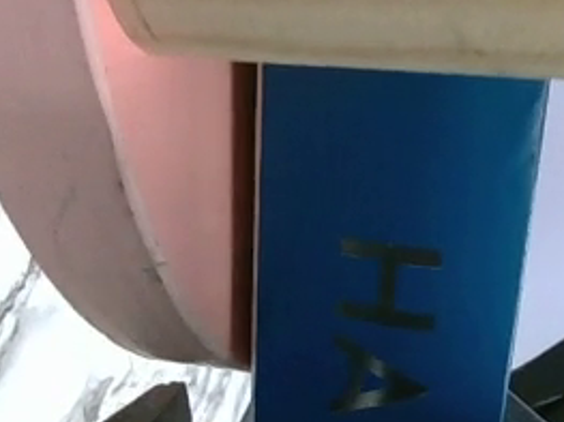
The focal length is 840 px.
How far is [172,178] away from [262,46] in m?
0.017

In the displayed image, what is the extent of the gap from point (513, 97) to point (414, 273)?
0.92 inches

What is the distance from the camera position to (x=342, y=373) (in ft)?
0.345

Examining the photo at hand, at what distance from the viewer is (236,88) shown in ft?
0.303

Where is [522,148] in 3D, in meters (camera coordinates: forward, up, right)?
(0.092, 0.007, 0.027)

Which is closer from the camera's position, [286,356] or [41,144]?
[41,144]

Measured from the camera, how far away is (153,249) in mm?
80

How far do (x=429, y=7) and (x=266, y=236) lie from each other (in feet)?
0.144

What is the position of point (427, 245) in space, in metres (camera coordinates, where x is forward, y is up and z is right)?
(0.097, -0.004, 0.017)

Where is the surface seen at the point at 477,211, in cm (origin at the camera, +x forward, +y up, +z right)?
(9.5, 0.0, 2.2)

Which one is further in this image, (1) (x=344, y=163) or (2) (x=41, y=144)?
(1) (x=344, y=163)

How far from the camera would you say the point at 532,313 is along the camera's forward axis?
2.694 ft

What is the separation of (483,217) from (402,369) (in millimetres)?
22

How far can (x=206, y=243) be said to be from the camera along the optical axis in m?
0.092

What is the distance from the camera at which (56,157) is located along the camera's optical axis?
7.4 centimetres

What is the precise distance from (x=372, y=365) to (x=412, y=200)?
23 millimetres

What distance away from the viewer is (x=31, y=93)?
0.070 metres

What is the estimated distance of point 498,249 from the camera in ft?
0.314

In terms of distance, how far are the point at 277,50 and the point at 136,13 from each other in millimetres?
12

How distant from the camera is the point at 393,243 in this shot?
98mm
